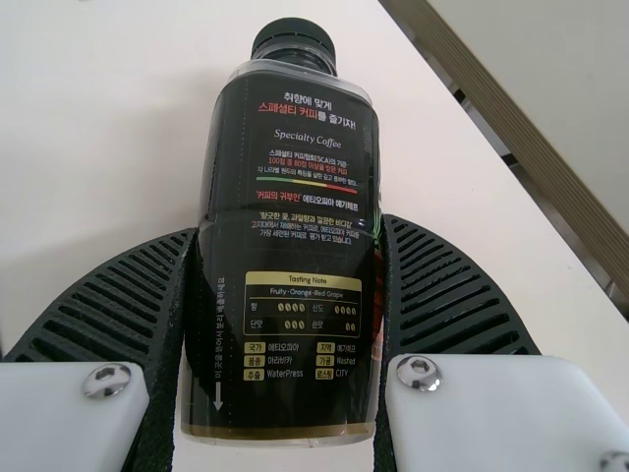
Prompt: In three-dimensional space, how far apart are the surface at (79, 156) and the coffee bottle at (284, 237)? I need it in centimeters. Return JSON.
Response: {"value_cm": 15.1}

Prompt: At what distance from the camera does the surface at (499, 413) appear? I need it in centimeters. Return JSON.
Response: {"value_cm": 5.7}

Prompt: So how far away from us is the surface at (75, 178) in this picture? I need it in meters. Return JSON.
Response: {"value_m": 0.187}

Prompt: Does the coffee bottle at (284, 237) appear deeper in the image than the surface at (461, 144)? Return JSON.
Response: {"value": false}

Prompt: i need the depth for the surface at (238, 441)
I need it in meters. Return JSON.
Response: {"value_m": 0.090}

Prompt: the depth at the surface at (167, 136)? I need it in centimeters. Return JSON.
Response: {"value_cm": 21.1}

